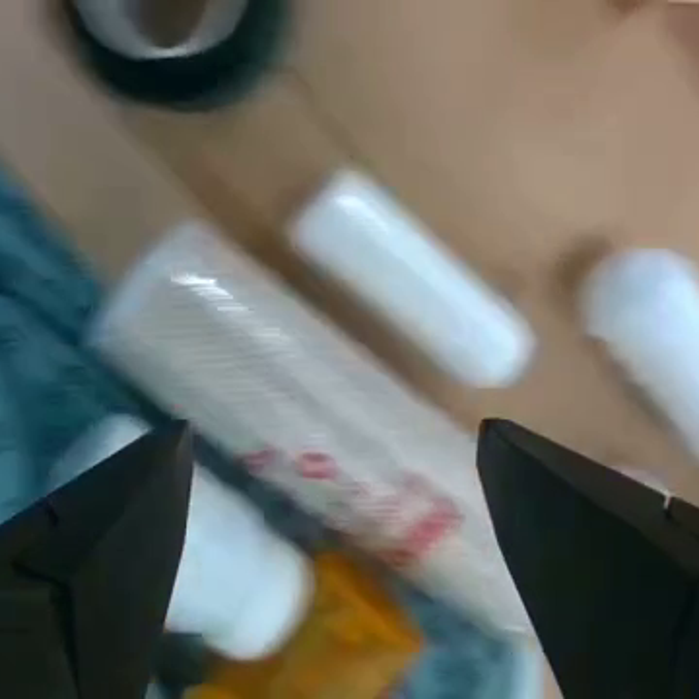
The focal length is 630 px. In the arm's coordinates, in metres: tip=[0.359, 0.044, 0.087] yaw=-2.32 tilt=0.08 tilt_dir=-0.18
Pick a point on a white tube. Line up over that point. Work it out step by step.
White tube: at (278, 420)
Where the gripper would land: (343, 347)
Offset right in the image ≈ -0.016 m
Offset up in the image ≈ -0.016 m
Image right, in the arm's axes = (cos(yaw), sin(yaw)) = (cos(-2.32), sin(-2.32)) = (-0.681, -0.732)
Image up, in the arm's axes = (-sin(yaw), cos(yaw)) = (0.732, -0.681)
Move = offset right × image right + offset up × image up = -0.016 × (-0.681, -0.732) + (-0.016) × (0.732, -0.681) = (-0.001, 0.023) m
Goal = tip + move = (0.359, 0.044) + (-0.001, 0.023) = (0.358, 0.067) m
Distance to move = √((-0.001)² + 0.023²) = 0.023 m
Lined up already (within 0.02 m)? 0.023 ≥ 0.02, so no
